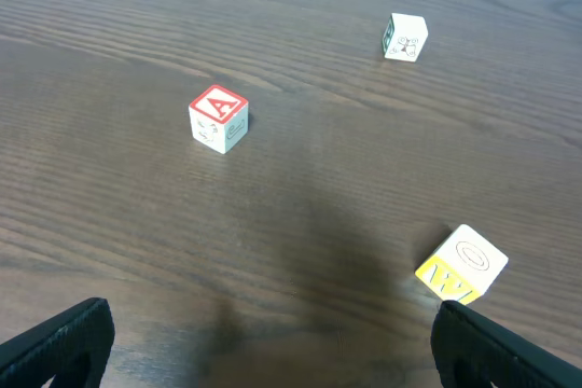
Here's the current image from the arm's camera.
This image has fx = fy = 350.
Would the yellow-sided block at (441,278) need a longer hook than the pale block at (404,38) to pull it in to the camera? no
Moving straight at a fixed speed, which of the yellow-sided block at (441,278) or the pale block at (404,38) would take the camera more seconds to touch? the pale block
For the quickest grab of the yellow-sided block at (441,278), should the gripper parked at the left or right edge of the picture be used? right
